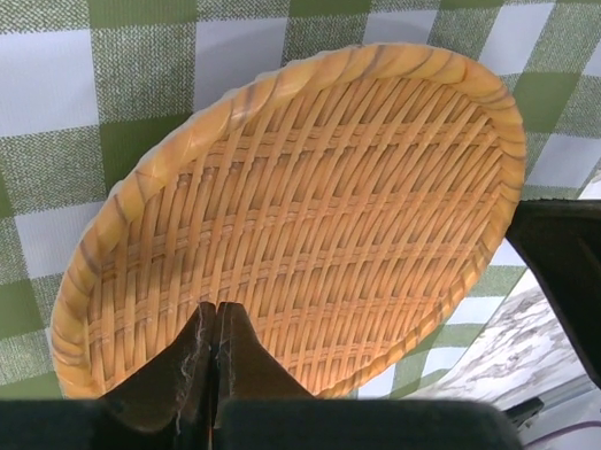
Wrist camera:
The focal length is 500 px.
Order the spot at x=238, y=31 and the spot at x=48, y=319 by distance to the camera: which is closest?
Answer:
the spot at x=238, y=31
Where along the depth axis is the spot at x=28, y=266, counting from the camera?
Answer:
Depth: 0.137 meters.
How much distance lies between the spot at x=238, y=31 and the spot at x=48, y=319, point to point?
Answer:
Somewhere around 0.107 meters.
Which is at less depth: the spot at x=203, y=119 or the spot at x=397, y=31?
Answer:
The spot at x=203, y=119 is nearer the lens.
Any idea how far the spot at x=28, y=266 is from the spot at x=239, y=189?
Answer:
Somewhere around 0.066 meters.
